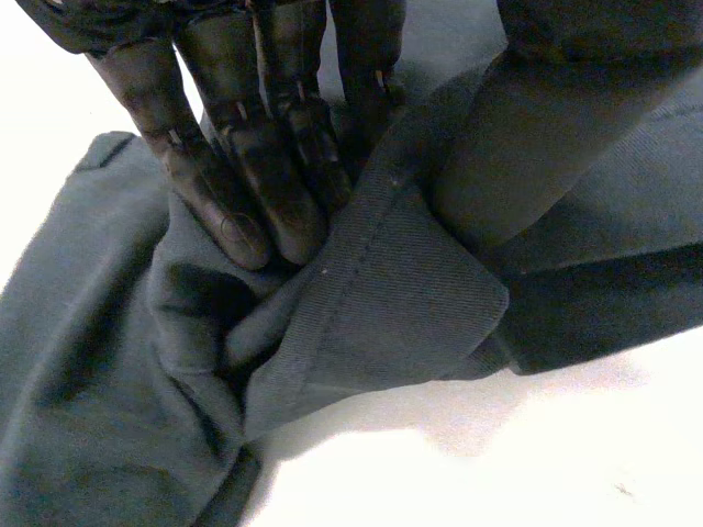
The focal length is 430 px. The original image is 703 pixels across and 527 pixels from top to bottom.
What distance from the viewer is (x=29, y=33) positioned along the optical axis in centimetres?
54.8

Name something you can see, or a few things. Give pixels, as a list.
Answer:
- garment (385, 296)

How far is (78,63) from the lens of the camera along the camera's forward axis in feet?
1.934
